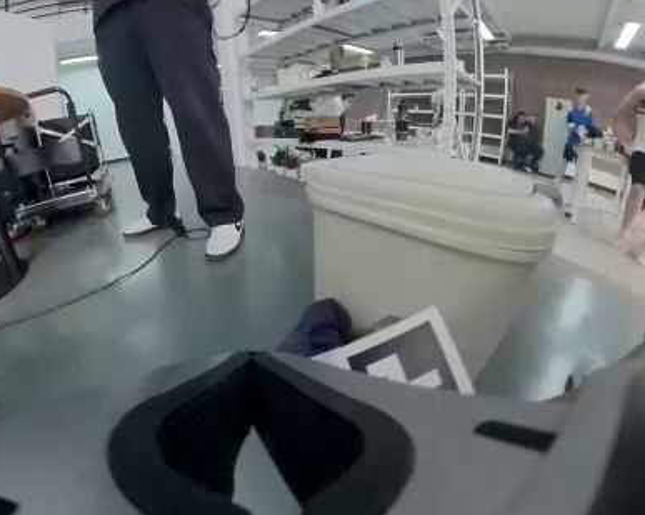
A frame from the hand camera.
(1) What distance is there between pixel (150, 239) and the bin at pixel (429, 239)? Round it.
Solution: 114 cm
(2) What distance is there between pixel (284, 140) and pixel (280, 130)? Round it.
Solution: 12 cm
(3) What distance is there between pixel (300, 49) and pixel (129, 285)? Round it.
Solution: 237 cm
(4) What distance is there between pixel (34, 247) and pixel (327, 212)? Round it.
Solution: 157 cm
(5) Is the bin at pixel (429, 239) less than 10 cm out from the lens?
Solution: No
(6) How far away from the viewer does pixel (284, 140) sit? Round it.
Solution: 194 cm
